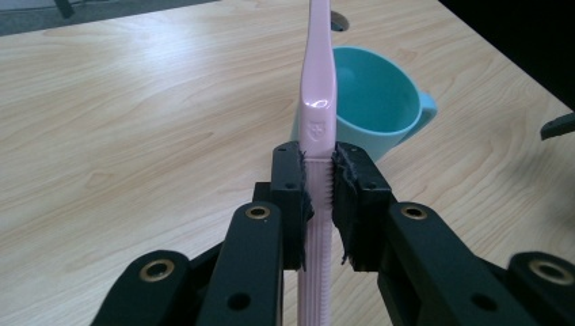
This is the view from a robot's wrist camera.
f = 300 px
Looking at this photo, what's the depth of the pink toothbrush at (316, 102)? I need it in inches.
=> 3.7 inches
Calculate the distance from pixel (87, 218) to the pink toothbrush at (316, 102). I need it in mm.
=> 208 millimeters
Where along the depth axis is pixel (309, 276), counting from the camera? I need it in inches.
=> 3.9 inches
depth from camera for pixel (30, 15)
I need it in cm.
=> 110.5 centimeters
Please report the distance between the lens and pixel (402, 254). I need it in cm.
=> 6.6 centimeters
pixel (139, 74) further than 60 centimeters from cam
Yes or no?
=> No
